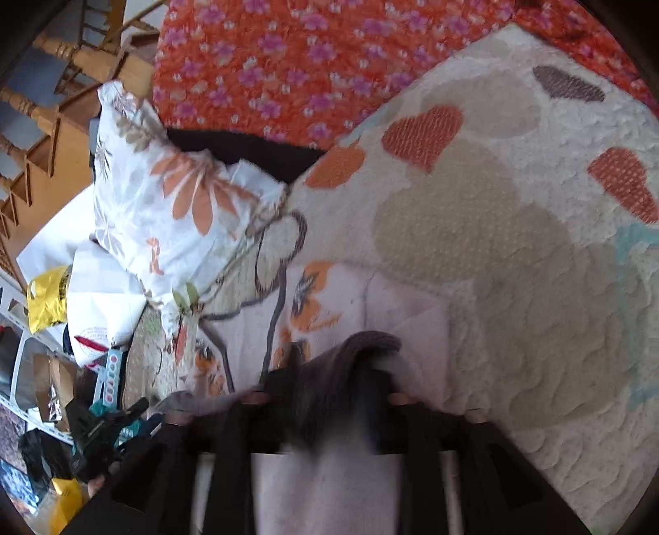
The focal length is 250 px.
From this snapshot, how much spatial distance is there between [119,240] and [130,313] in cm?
35.5

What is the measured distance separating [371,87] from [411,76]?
2.39 inches

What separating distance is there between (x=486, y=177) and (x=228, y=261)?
361 millimetres

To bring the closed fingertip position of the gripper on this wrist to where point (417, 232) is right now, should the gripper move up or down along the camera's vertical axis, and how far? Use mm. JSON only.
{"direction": "up", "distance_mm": 72}

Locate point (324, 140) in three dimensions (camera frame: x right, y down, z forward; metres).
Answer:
(-0.001, -0.218, 0.343)

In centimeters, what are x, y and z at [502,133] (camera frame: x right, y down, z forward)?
(13.5, -11.4, 13.2)

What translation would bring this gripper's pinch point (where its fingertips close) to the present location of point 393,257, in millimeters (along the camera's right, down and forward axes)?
(47, -55, 46)

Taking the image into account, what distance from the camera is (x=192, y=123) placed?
290mm

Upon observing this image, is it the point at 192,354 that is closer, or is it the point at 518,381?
the point at 518,381

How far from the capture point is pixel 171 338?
490 millimetres

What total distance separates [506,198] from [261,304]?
242 mm

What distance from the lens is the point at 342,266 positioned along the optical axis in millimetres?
192

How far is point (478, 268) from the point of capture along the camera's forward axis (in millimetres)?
129

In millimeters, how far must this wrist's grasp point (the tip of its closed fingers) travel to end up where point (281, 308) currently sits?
108

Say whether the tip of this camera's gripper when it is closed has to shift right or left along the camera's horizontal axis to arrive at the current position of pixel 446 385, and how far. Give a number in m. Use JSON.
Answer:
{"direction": "right", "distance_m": 0.065}

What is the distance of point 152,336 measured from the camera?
662 mm

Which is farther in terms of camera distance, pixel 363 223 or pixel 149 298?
pixel 149 298

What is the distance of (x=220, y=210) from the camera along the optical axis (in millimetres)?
330

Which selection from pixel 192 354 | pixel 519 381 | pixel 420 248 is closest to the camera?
pixel 519 381

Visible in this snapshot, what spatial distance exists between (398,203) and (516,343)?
0.134m

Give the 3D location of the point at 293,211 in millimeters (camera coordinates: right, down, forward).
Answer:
(-39, -87, 300)

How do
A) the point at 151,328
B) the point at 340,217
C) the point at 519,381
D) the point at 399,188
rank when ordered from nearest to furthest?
the point at 519,381 → the point at 399,188 → the point at 340,217 → the point at 151,328

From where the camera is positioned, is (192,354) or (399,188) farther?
(192,354)

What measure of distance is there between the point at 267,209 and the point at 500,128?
0.297 metres

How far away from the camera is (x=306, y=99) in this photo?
285 millimetres

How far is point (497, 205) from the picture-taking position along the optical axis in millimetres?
128

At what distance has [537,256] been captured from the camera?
0.341ft
